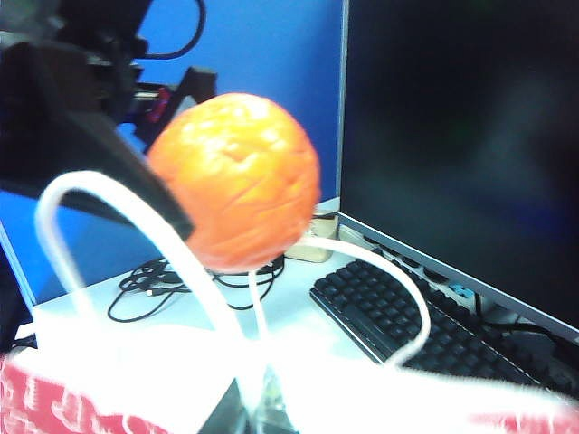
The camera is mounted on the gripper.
In this image, the depth of the spot at [63, 212] is roughly 60.7 cm.
Between the spot at [205, 138] and the spot at [65, 332], the nearer to the camera turns out to be the spot at [205, 138].
The spot at [535, 135] has a depth from the camera of 34.3 cm.
